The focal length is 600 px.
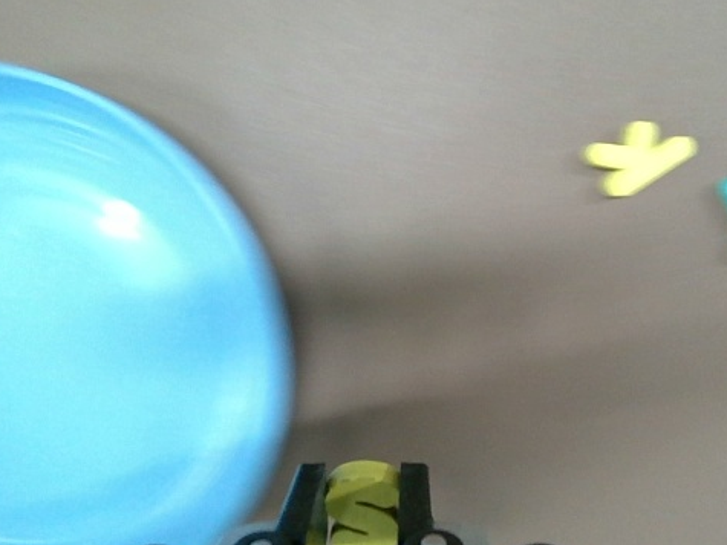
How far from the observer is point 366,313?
0.736ft

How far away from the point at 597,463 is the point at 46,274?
22.1 centimetres

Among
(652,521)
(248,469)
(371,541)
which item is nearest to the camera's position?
(371,541)

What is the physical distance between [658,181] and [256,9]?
0.16 m

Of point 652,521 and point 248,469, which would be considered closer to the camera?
point 248,469

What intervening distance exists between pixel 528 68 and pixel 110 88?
14.9cm

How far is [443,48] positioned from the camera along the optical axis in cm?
21.1

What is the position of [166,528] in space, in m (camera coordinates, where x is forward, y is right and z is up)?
(0.221, -0.072, -0.094)

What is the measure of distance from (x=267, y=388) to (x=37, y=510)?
0.10 m

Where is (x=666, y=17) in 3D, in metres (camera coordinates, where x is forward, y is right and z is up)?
(0.209, 0.110, 0.093)

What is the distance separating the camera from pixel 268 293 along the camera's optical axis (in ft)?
0.67

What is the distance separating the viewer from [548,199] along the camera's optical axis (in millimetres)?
218

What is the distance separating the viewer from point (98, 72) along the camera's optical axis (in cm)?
21.3

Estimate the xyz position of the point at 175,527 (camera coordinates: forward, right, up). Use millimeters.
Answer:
(220, -69, -93)

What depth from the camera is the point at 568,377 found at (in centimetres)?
22.7

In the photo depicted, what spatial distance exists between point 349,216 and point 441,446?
96 mm

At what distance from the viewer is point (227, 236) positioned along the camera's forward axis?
20.7 cm

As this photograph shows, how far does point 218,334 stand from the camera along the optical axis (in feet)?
0.70

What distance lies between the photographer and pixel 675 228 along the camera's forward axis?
21.9 cm

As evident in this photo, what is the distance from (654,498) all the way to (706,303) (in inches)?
3.23

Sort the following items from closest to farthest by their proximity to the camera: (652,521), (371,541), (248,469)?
(371,541) → (248,469) → (652,521)

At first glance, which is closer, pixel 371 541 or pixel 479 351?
pixel 371 541
